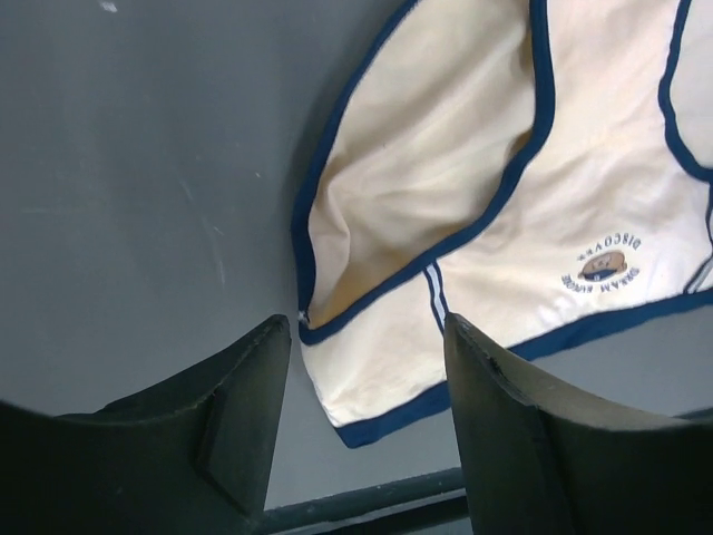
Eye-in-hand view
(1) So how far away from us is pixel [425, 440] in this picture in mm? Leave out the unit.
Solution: 236
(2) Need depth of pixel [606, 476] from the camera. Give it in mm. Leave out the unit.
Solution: 52
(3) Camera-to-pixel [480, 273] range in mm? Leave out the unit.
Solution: 210
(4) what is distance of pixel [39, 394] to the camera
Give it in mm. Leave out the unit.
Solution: 174
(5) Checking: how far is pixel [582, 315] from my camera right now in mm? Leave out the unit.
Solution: 234
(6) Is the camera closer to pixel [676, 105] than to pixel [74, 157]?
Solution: no
